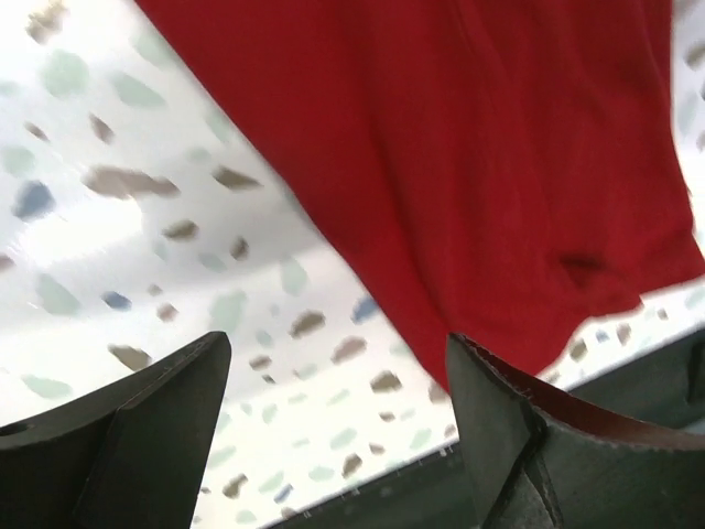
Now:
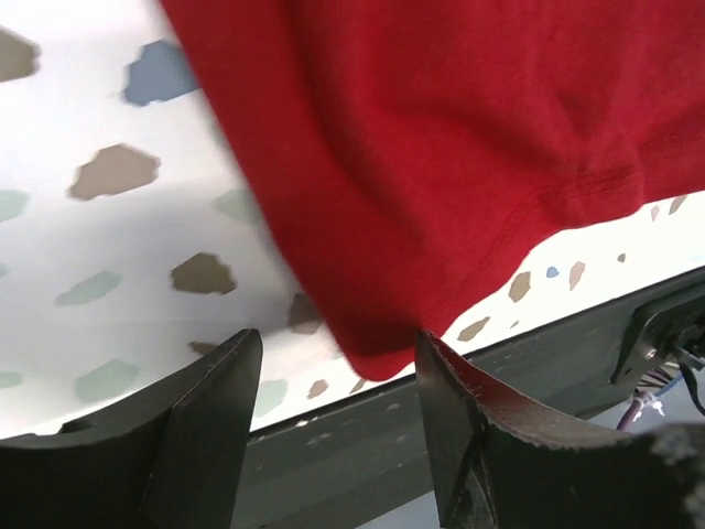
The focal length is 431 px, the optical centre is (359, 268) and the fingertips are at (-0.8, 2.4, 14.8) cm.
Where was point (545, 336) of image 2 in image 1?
[610, 379]
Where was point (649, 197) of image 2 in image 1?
[647, 292]
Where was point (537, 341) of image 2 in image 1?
[603, 384]
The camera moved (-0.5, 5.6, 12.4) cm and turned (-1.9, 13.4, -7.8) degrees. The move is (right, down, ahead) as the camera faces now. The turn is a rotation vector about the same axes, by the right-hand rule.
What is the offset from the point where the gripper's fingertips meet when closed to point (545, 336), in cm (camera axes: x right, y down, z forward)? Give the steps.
Same point in image 1: (610, 379)
Lens distortion: small
Corrected for the turn = (610, 379) rotated by (1.9, -13.4, 7.8) degrees = (474, 377)
Disparity in x = 474 − 545 = -71 px
Pixels from centre = 474 − 359 = 115 px
Depth = (focal length × move right − pixels from centre × move ahead) ÷ disparity = (431 × (-0.5) − 115 × 12.4) ÷ (-71) = (-215.5 − 1426) ÷ (-71) = -1641.5 ÷ (-71) = 23.1 cm
Right of the camera = (x − centre x) × depth ÷ focal length = (545 − 359) × 23.1 ÷ 431 = 10.0 cm
Down from the camera = (y − centre y) × depth ÷ focal length = (336 − 268) × 23.1 ÷ 431 = 3.6 cm
Offset = (right, down, depth) − fingertips = (10.0, 3.6, 23.1) − (-0.8, 2.4, 14.8) = (10.8, 1.2, 8.3) cm
Between the fingers? no
